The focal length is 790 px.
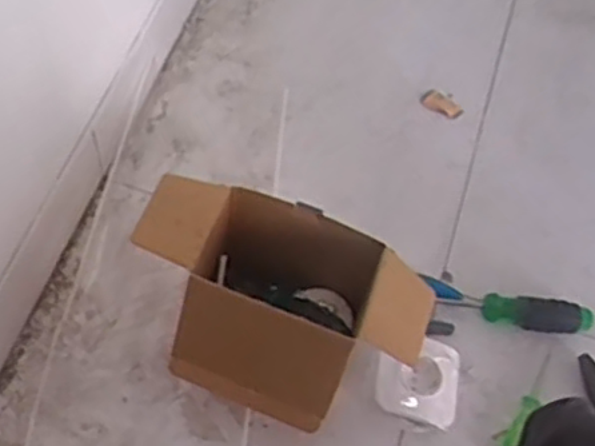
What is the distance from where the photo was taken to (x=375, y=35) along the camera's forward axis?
1.001m

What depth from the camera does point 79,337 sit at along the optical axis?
2.543 ft

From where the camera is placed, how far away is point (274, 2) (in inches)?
40.81

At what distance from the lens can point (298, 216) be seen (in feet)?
2.327

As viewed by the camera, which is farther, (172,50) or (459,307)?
(172,50)

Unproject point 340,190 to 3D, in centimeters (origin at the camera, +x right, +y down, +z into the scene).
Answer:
(5.0, -3.8, 92.2)

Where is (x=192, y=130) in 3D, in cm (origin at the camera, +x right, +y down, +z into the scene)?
(-12.3, -10.9, 91.8)

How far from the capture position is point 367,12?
3.363 ft

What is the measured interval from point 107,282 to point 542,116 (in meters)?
0.563

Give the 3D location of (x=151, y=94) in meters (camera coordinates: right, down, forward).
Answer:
(-0.176, -0.155, 0.943)

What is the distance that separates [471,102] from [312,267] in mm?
366

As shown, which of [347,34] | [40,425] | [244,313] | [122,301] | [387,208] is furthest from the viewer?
[347,34]

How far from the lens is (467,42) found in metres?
1.000

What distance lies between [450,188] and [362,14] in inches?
10.64

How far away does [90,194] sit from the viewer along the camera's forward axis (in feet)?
2.788

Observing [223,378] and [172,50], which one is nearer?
[223,378]

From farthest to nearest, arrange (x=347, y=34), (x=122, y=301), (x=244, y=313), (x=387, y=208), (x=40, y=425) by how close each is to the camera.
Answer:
(x=347, y=34) > (x=387, y=208) > (x=122, y=301) > (x=40, y=425) > (x=244, y=313)

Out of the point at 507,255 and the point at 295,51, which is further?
the point at 295,51

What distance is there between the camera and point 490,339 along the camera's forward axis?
81.0 cm

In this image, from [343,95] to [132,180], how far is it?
0.271 meters

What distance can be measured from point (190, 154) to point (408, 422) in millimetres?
382

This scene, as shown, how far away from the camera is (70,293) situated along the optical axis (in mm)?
796

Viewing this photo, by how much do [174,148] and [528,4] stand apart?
0.507 meters
